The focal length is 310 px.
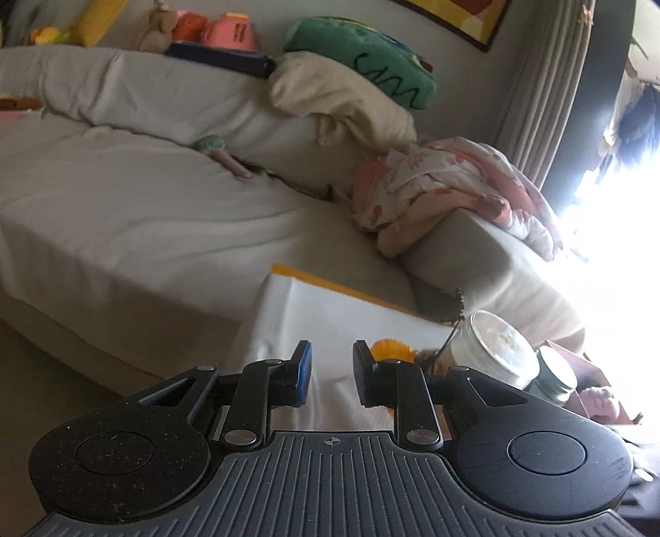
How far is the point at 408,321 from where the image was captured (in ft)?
1.201

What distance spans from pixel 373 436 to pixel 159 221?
0.495m

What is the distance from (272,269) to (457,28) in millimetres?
1175

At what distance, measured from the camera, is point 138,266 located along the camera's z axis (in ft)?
1.210

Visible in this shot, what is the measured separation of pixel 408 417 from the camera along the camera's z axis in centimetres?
7.0

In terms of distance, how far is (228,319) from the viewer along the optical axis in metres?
0.382

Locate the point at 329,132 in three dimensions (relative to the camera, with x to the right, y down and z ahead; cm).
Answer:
(-0.5, -40.0, 82.2)

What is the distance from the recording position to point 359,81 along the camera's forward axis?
2.435 ft

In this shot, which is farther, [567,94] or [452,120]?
[452,120]

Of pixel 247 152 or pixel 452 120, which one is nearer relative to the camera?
pixel 247 152

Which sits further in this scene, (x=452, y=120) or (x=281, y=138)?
(x=452, y=120)

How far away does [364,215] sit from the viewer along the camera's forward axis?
75.5cm

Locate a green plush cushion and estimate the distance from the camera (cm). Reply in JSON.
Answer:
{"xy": [363, 57], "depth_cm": 71.9}

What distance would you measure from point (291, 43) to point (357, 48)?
197 mm

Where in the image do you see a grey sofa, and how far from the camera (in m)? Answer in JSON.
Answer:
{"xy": [123, 198], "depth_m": 0.455}

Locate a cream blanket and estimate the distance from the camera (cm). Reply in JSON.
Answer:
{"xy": [342, 98], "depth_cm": 74.2}

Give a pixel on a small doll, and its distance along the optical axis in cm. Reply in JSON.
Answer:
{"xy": [222, 155], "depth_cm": 77.3}

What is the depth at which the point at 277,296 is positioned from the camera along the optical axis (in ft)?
1.008

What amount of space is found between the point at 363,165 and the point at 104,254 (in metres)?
0.712

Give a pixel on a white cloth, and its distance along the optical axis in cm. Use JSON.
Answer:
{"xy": [330, 313], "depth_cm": 32.0}

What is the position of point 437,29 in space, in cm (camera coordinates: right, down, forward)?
(39.4, -90.8, 84.1)

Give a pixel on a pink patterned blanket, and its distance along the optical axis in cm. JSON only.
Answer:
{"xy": [446, 186], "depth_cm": 61.4}

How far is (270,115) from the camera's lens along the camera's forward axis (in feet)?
2.616
